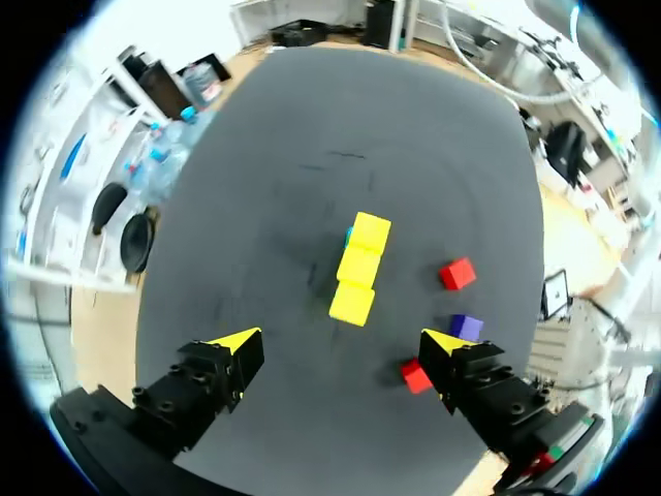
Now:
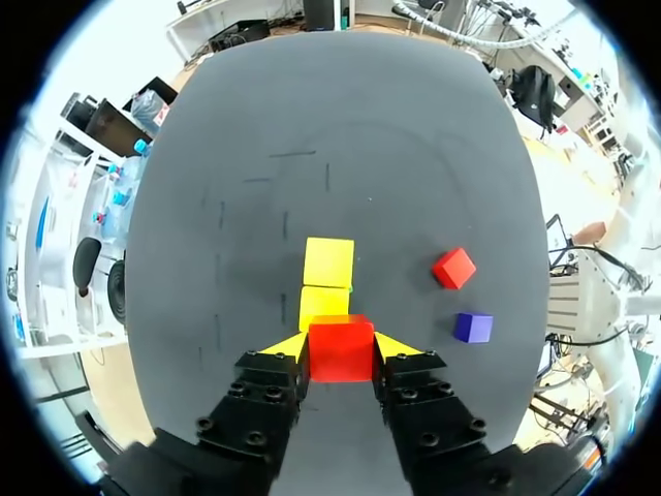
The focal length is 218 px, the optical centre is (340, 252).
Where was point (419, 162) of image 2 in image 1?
[445, 185]
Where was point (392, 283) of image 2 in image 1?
[405, 276]
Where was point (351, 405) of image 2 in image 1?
[346, 378]
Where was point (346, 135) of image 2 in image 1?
[390, 151]
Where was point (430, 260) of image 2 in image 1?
[438, 265]
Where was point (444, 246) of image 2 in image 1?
[453, 255]
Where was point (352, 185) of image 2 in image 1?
[388, 191]
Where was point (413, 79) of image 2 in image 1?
[453, 114]
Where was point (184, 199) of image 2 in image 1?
[239, 169]
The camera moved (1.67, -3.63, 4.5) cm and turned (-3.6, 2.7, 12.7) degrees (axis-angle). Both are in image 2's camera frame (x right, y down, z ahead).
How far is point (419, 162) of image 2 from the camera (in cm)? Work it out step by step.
Same point in image 1: (445, 185)
Lens distortion: too large to triangulate
Depth ≈ 24.0 cm
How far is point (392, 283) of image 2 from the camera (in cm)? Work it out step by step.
Same point in image 1: (405, 276)
Lens distortion: small
Without the rotation = (405, 276) rotated by (3.6, -2.7, -12.7) degrees = (396, 249)
Shift in y = 249 - 283 = -34 px
Pixels from centre = 249 - 252 = -3 px
Depth = (focal length · move down - pixels from centre · move ahead) / shift = (218 · (-3.63) - (-3) · 4.5) / (-34) = (-791.34 - (-13.5)) / (-34) = -777.84 / (-34) = 22.9 cm
